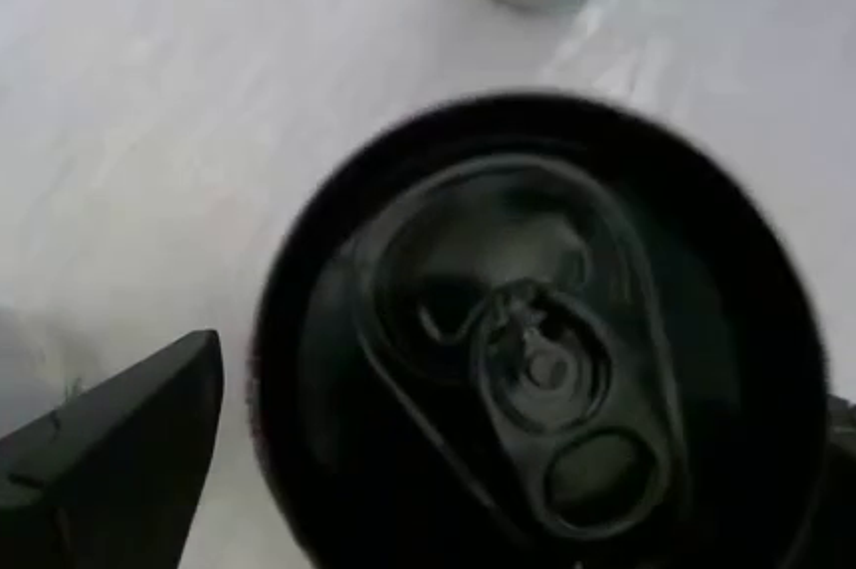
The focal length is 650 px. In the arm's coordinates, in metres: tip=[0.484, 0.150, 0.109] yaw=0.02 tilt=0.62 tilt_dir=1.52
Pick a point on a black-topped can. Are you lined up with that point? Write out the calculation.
Black-topped can: pixel (542, 357)
Spot straight below the gripper: (424, 366)
Offset right in the picture ≈ 0.005 m
Offset up in the picture ≈ -0.003 m
Picture right, in the arm's axes = (cos(yaw), sin(yaw)) = (cos(0.02), sin(0.02)) = (1.000, 0.020)
Picture up, in the arm's axes = (-sin(yaw), cos(yaw)) = (-0.020, 1.000)
Move = offset right × picture right + offset up × picture up = 0.005 × (1.000, 0.020) + (-0.003) × (-0.020, 1.000) = (0.005, -0.003) m
New position = tip + move = (0.484, 0.150) + (0.005, -0.003) = (0.489, 0.147) m
Distance to move = √(0.005² + (-0.003)²) = 0.006 m
Lined up (within 0.02 m)? 0.006 < 0.02, so yes
